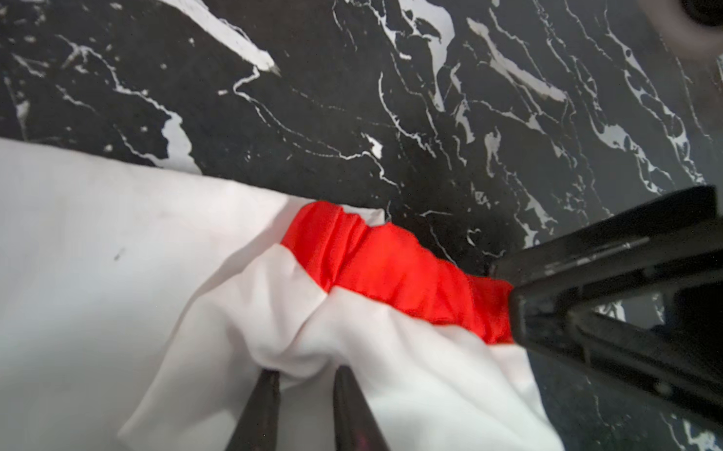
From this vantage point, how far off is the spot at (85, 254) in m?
0.07 metres
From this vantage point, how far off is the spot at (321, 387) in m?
0.09 metres
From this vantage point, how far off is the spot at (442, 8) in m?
0.15 metres
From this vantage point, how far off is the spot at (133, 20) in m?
0.09 metres
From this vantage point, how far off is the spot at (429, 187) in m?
0.14 metres
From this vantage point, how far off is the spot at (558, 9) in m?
0.20 metres
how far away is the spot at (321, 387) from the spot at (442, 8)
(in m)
0.15 metres
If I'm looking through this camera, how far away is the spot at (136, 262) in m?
0.08 metres
